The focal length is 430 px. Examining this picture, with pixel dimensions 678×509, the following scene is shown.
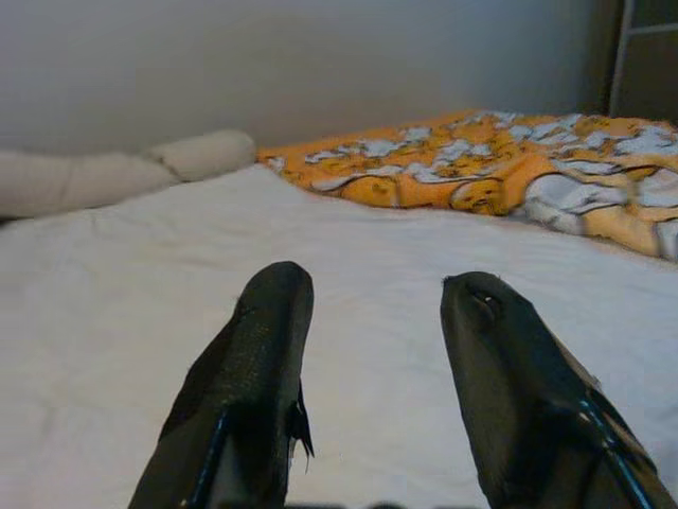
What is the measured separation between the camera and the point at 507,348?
7.0cm

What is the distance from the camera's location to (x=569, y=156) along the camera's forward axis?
3.091 ft

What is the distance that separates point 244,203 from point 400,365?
0.646 meters

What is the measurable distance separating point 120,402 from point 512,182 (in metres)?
0.635

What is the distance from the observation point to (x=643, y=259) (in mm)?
559

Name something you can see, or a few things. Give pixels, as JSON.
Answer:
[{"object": "cream bolster pillow", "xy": [105, 175]}]

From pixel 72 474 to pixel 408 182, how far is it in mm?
679

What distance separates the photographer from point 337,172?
1.077 m

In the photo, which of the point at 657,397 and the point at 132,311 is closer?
the point at 657,397

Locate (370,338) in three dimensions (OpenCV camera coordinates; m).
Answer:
(0.034, 0.091, 0.488)

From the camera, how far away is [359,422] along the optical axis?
385 mm

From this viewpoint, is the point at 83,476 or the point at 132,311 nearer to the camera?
the point at 83,476

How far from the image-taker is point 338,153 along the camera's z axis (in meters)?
1.228

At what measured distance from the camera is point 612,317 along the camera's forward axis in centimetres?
47.0

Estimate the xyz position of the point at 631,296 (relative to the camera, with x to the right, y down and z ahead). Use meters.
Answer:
(0.339, 0.044, 0.498)

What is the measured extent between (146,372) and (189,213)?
53.7cm

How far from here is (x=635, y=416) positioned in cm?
37.1

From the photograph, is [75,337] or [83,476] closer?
[83,476]
